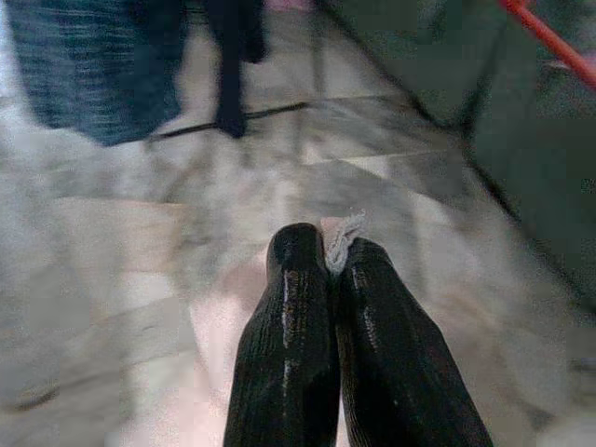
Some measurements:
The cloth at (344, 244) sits 8.3 cm from the camera.
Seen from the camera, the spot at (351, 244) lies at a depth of 8.3 cm.
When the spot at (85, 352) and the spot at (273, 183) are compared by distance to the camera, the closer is the spot at (85, 352).
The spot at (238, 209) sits 97.2 cm from the camera.
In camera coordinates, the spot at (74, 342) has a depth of 79.5 cm.
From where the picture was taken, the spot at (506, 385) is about 78.4 cm away.
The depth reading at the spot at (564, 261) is 84.4 cm.
